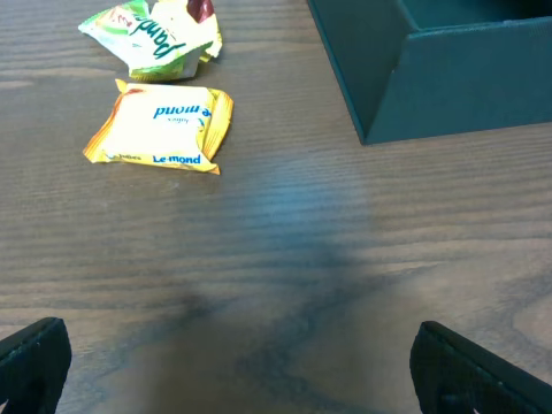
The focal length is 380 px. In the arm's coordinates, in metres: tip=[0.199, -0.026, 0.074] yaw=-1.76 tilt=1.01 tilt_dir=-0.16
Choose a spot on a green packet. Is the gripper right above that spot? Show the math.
Green packet: pixel (159, 50)
Where the gripper would land: (241, 380)
Gap right in the picture ~ -0.052 m
Gap up in the picture ~ 0.187 m
Picture right, in the arm's axes = (cos(yaw), sin(yaw)) = (cos(-1.76), sin(-1.76)) = (-0.188, -0.982)
Picture up, in the arm's axes = (-sin(yaw), cos(yaw)) = (0.982, -0.188)
Move = gap right * picture right + gap up * picture up = -0.052 * (-0.188, -0.982) + 0.187 * (0.982, -0.188) = (0.193, 0.016) m
Goal = tip + move = (0.199, -0.026) + (0.193, 0.016) = (0.392, -0.010) m
Distance to move = sqrt(0.193**2 + 0.016**2) = 0.194 m
Lined up (within 0.02 m)? 0.194 >= 0.02, so no
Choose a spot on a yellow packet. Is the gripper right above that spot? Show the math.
Yellow packet: pixel (163, 128)
Where the gripper would land: (241, 380)
Gap right in the picture ~ -0.044 m
Gap up in the picture ~ 0.131 m
Picture right, in the arm's axes = (cos(yaw), sin(yaw)) = (cos(-1.76), sin(-1.76)) = (-0.188, -0.982)
Picture up, in the arm's axes = (-sin(yaw), cos(yaw)) = (0.982, -0.188)
Move = gap right * picture right + gap up * picture up = -0.044 * (-0.188, -0.982) + 0.131 * (0.982, -0.188) = (0.137, 0.019) m
Goal = tip + move = (0.199, -0.026) + (0.137, 0.019) = (0.336, -0.007) m
Distance to move = sqrt(0.137**2 + 0.019**2) = 0.138 m
Lined up (within 0.02 m)? 0.138 >= 0.02, so no
